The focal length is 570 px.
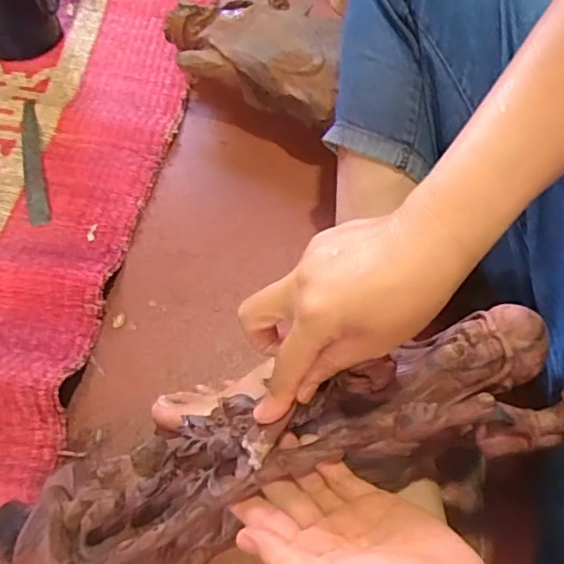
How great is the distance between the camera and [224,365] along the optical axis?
0.521 meters

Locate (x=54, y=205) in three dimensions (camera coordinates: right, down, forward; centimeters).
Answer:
(-23.4, -7.9, 58.6)

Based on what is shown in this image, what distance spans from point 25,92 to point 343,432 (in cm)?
56.2

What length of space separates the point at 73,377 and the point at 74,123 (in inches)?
12.10

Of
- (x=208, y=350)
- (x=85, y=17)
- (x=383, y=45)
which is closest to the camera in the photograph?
(x=383, y=45)

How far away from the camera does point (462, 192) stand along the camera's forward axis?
287mm

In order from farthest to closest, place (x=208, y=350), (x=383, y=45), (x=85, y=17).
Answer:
(x=85, y=17) > (x=208, y=350) > (x=383, y=45)

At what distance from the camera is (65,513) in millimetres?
363

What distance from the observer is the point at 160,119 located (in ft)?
2.127

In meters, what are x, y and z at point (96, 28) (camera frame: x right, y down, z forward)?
(-0.237, -0.323, 0.725)

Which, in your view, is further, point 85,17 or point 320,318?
point 85,17

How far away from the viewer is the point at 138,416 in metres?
0.491

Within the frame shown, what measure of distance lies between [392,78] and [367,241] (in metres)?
0.192

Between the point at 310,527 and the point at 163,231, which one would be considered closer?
the point at 310,527

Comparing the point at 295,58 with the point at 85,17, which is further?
the point at 85,17

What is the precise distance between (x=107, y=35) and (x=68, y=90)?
0.333 ft

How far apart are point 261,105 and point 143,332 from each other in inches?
10.36

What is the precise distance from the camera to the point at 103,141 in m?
0.626

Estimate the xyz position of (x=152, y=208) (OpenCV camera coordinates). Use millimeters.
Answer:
(-134, -76, 590)

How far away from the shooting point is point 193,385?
0.510 meters

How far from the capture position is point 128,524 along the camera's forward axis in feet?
1.234

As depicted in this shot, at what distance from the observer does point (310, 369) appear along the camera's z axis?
1.020 ft

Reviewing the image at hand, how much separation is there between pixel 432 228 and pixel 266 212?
12.96 inches
